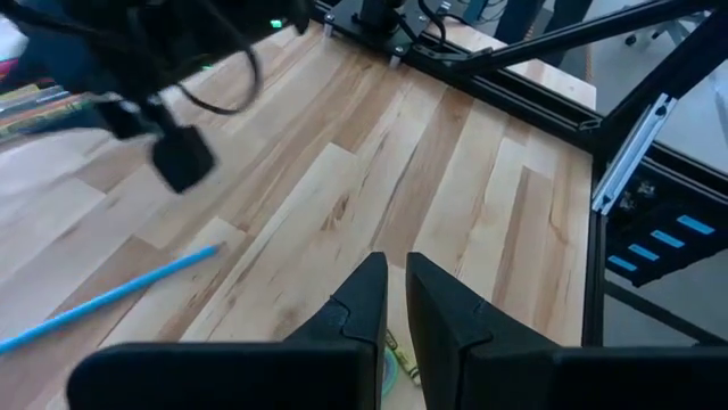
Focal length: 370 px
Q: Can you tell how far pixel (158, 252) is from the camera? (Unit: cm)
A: ~30.5cm
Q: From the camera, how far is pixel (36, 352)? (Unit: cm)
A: ~24.8cm
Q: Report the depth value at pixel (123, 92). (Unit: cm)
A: ~23.2cm
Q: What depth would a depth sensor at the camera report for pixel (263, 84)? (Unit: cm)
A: ~44.4cm
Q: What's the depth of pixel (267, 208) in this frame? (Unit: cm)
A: ~35.2cm
